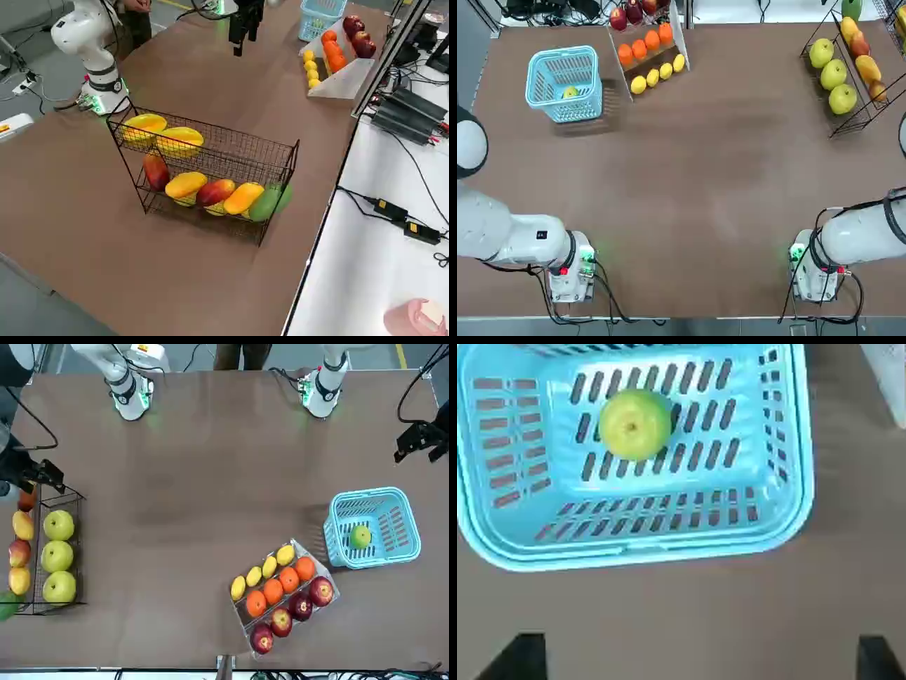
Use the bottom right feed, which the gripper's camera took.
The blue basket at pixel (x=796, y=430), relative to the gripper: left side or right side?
right

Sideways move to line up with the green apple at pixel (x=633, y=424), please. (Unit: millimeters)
107 mm left

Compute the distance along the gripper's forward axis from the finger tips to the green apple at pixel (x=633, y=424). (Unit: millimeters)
approx. 423 mm

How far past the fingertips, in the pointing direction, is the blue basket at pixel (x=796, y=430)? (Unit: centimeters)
approx. 31.3 cm

